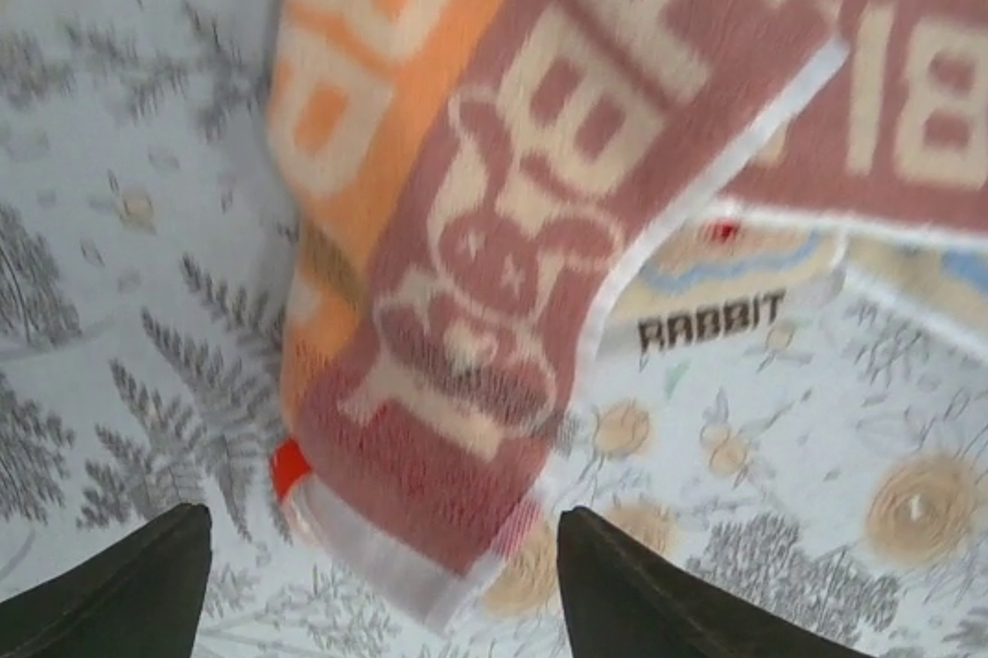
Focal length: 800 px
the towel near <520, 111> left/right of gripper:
right
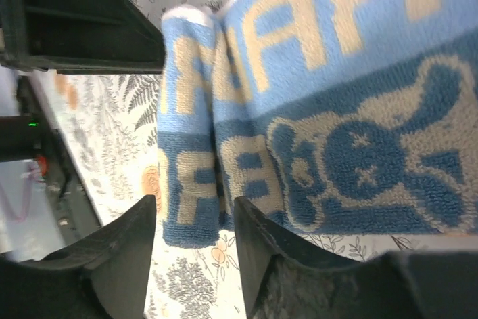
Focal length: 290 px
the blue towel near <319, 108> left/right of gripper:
right
